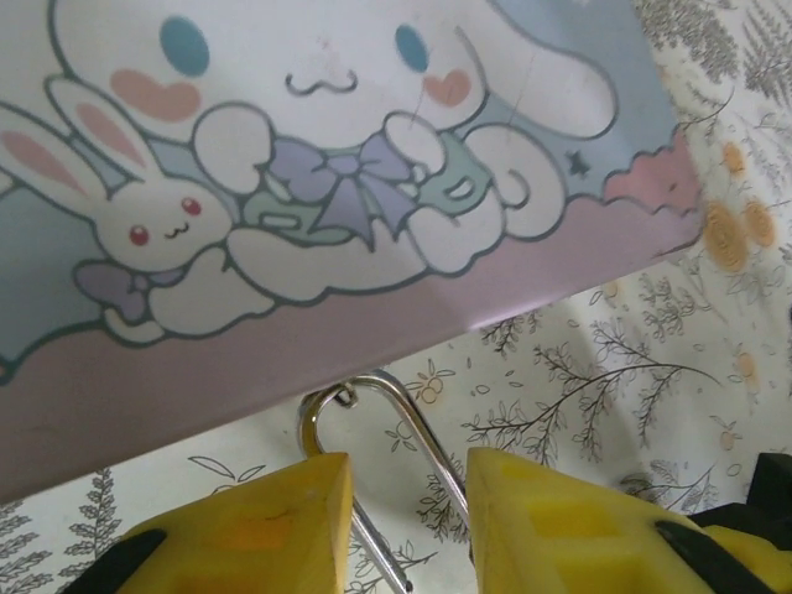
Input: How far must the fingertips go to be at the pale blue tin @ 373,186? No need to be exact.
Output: 6 cm
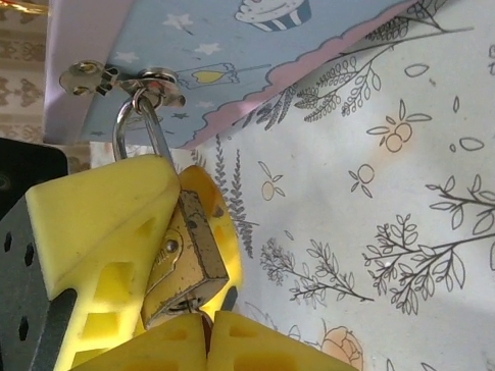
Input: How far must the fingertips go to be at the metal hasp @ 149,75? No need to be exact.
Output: 8 cm
